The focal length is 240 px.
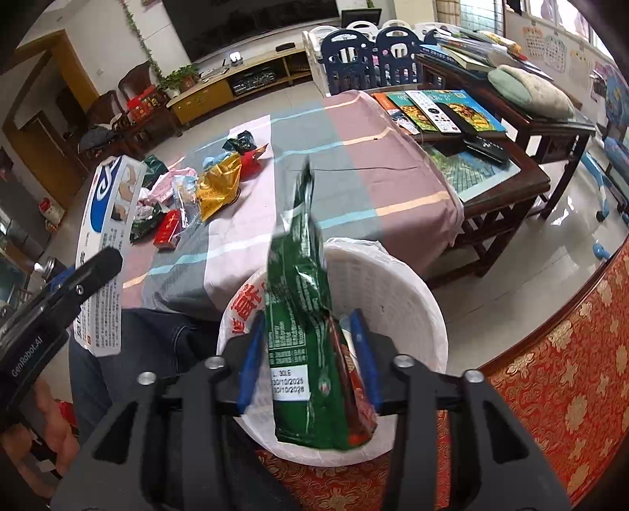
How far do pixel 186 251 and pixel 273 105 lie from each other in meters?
1.94

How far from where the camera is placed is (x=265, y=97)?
1993 millimetres

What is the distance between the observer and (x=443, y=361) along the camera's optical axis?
0.21 m

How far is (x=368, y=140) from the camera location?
455 millimetres

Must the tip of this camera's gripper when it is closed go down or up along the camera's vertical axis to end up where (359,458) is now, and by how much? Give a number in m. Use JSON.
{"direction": "down", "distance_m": 0.176}

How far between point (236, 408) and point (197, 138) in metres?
2.36

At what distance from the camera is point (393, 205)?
0.35 m

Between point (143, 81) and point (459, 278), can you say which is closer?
point (459, 278)

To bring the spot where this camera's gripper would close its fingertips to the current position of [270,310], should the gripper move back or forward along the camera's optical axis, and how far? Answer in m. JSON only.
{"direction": "back", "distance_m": 0.023}

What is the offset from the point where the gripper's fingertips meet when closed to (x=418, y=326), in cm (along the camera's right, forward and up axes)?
(13.4, 14.8, -5.5)

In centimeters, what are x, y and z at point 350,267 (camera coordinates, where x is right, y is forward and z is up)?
(5.5, 34.1, -1.8)

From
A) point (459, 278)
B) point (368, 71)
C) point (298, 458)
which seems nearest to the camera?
point (298, 458)

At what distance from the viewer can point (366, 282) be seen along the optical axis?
13.76 inches

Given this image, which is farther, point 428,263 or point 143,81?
point 143,81

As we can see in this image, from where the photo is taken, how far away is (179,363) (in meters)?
0.31

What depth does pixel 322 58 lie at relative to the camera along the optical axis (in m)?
1.18

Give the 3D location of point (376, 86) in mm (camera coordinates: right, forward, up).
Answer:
(468, 1390, 1211)

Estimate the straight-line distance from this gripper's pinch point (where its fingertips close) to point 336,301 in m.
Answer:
0.29

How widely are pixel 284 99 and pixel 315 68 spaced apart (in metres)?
0.45

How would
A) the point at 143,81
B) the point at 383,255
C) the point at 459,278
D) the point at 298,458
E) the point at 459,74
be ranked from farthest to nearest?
the point at 143,81
the point at 459,278
the point at 459,74
the point at 383,255
the point at 298,458

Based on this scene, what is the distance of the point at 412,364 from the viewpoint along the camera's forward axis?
0.241 feet

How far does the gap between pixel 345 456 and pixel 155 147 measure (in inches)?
118.10

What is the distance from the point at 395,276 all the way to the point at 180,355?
33.4 centimetres

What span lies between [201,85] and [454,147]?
93.37 inches

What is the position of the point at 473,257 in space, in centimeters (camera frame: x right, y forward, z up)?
(57.6, 72.2, -0.9)

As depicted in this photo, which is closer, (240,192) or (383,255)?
(383,255)

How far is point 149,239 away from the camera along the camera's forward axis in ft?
1.51
